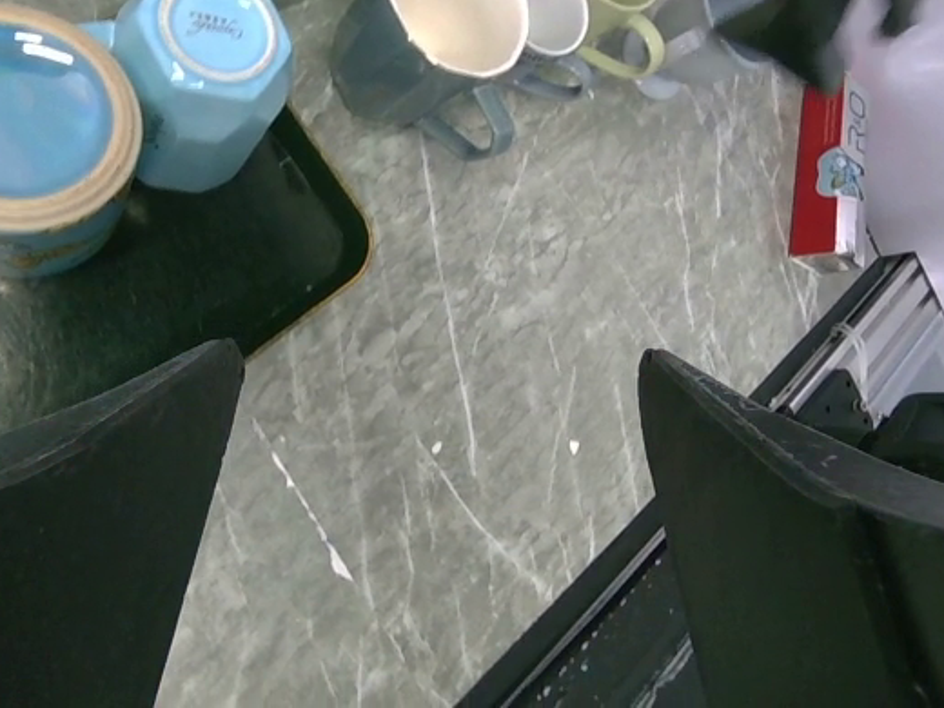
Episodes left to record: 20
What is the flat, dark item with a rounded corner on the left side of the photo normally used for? It is normally used for holding or carrying things such as dishes and drinks.
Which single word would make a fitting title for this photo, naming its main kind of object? Mugs
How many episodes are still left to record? 20 episodes
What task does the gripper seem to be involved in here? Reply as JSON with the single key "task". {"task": "arranging mugs on a tray"}
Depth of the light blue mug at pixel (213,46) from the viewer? 290 mm
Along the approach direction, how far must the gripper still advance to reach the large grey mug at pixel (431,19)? 255 mm
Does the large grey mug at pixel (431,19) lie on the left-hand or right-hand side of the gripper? left
